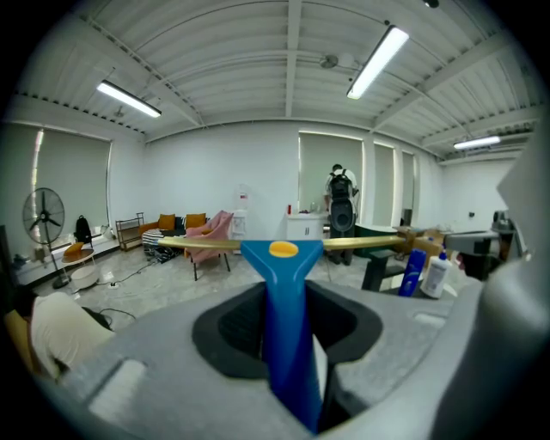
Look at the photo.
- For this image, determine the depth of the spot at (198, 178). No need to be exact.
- 2.4 meters
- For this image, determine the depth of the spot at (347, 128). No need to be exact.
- 2.3 meters
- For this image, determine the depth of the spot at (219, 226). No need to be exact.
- 1.6 meters
